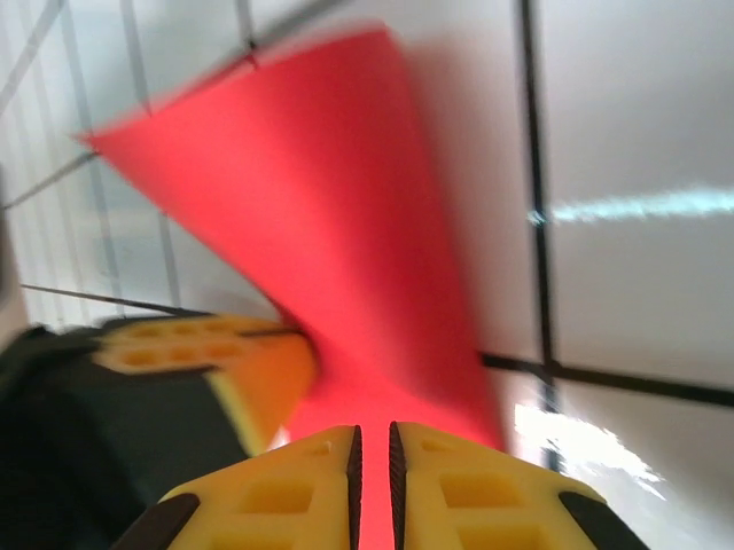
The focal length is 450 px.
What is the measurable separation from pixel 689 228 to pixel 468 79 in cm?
5.5

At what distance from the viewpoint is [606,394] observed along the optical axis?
9.3 centimetres

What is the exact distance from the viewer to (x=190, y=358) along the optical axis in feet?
0.45

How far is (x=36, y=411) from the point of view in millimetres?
114

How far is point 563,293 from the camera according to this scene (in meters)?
0.10

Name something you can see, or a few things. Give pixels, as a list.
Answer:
- paper (321, 195)

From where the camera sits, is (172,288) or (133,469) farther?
(172,288)

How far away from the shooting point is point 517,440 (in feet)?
0.36

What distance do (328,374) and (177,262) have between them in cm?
12.2

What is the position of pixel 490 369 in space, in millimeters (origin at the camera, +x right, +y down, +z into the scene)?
(31, 22, 112)

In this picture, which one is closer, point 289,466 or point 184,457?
point 289,466

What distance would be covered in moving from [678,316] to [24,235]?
2.124ft

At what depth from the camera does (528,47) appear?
3.61 inches

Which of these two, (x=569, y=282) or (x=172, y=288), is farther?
(x=172, y=288)

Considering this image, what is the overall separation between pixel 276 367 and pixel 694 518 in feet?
0.36

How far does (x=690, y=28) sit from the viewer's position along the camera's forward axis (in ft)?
0.24

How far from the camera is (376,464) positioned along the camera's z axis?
147 mm

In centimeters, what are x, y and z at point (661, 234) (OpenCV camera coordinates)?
(5.3, -0.8, 8.1)
